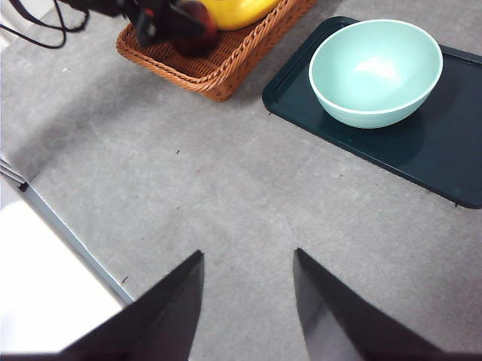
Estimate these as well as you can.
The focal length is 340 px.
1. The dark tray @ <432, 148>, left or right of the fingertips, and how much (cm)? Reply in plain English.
For the fingers to line up with the dark tray @ <432, 148>, the hand should shift 17.9 cm to the right.
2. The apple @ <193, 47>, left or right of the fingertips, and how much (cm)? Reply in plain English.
For the fingers to line up with the apple @ <193, 47>, the hand should shift 7.1 cm to the left.
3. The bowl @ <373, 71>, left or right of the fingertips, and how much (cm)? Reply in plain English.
For the fingers to line up with the bowl @ <373, 71>, the hand should shift 14.0 cm to the right.
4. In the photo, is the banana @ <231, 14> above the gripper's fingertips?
Yes.
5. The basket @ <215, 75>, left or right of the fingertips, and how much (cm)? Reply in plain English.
For the fingers to line up with the basket @ <215, 75>, the hand should shift 3.5 cm to the left.
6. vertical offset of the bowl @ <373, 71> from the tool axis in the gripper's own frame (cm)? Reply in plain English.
In the gripper frame, the vertical correction needed to align with the bowl @ <373, 71> is 4.7 cm up.
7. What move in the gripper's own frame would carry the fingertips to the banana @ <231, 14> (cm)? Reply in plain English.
In the end effector's own frame, reaching the banana @ <231, 14> takes a move of 2.0 cm to the left, 11.2 cm up and 39.0 cm forward.
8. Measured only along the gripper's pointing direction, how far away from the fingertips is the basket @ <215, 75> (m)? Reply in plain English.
Only counting the approach direction, the basket @ <215, 75> is forward of the fingertip plane by 0.284 m.
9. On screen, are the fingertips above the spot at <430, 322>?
Yes.
